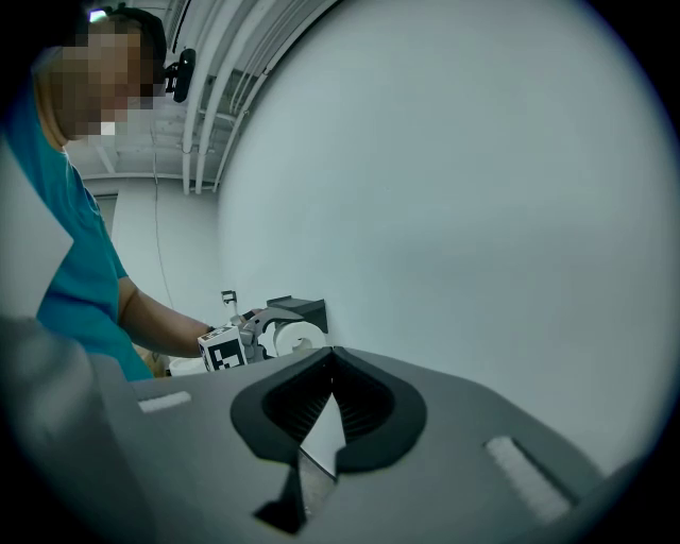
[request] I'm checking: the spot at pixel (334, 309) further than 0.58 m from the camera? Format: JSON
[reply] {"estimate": false}
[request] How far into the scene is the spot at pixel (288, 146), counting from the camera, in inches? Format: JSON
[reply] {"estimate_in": 19.5}
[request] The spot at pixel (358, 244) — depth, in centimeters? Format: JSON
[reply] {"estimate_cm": 32.0}
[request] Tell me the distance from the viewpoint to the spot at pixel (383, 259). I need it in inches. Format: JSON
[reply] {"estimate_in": 11.2}
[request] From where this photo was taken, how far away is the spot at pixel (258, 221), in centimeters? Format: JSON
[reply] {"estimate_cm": 69.3}
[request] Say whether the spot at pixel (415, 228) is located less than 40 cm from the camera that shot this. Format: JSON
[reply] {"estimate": true}
